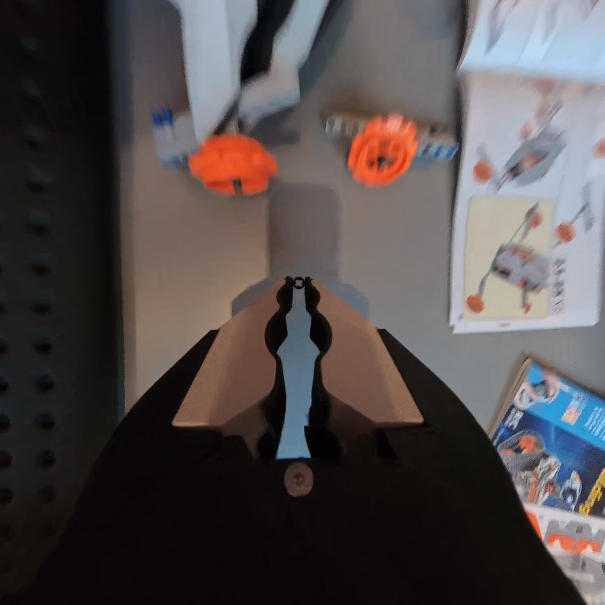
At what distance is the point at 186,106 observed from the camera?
0.16 m

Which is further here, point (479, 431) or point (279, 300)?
point (279, 300)

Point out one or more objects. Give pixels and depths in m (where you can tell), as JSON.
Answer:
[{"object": "worktop", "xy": [196, 249], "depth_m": 0.168}, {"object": "tiny black bush", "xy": [297, 281]}, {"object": "open instruction booklet", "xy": [523, 262], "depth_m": 0.194}, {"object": "dark perforated panel", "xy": [49, 294], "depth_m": 0.140}, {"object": "blue printed box", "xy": [556, 442], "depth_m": 0.202}]

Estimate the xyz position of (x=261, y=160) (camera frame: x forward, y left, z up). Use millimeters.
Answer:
(111, 18, 62)

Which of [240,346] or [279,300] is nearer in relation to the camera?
[240,346]

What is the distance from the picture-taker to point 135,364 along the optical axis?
0.549 feet

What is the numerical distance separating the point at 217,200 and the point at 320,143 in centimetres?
8.0

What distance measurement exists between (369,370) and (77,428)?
0.17 metres

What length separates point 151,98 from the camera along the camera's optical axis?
159 mm

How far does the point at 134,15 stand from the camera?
154mm

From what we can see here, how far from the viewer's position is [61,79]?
135 mm

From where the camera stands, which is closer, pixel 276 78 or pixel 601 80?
pixel 276 78

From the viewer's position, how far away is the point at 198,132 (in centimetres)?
11.5

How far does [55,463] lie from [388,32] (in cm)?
34.0

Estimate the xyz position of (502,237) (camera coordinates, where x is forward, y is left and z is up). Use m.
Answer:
(0.190, -0.150, 0.049)

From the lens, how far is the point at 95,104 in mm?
144

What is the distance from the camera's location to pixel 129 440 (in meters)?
0.06

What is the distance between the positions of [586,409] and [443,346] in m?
0.13
